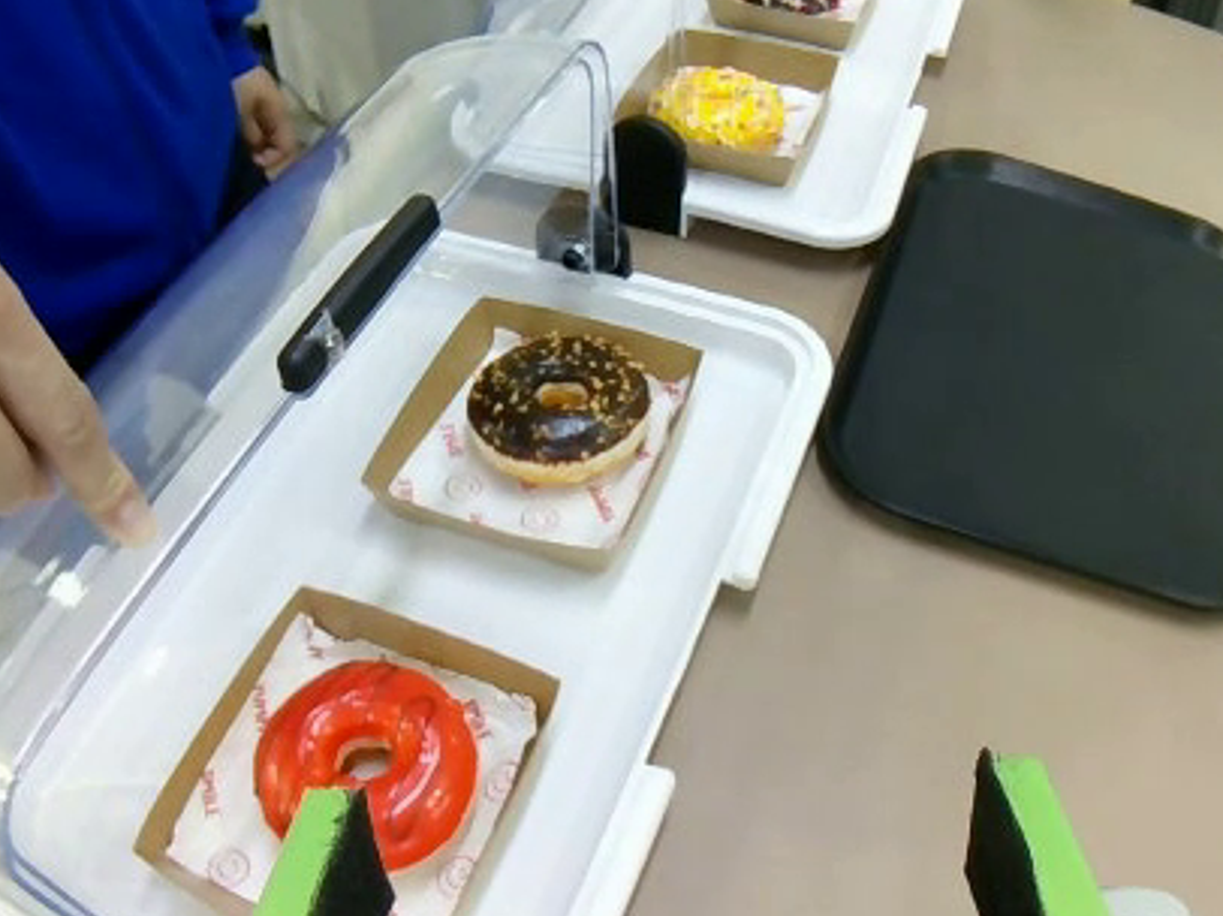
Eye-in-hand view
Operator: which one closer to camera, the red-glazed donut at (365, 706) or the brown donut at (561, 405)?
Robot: red-glazed donut
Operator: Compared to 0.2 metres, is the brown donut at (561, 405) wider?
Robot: no
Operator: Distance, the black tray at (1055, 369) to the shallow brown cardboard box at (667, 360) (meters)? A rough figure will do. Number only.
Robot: 0.24
